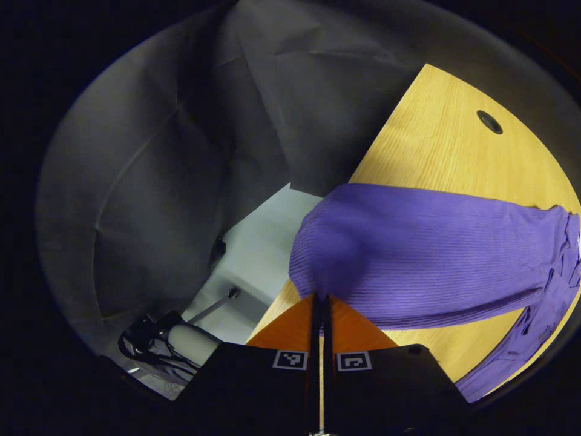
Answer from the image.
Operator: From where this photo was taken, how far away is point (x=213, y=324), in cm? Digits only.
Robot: 86.1
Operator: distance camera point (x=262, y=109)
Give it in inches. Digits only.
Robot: 21.1
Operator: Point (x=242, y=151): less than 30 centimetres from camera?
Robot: no
